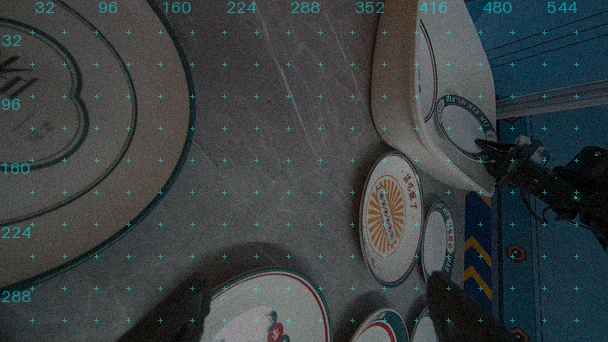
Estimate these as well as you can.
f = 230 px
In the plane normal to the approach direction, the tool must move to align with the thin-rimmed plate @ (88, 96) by 6 inches to the left and 2 inches up.
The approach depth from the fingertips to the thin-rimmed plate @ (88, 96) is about 4 inches.
